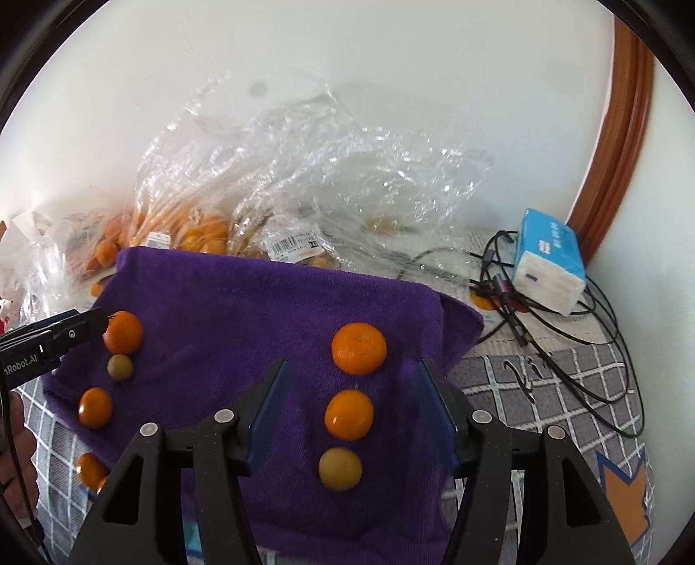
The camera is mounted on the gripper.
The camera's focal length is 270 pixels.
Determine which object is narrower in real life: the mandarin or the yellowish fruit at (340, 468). yellowish fruit
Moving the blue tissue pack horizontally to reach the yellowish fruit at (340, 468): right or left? left
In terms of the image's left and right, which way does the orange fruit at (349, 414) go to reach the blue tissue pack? right
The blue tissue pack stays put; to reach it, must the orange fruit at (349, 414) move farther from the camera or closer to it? farther
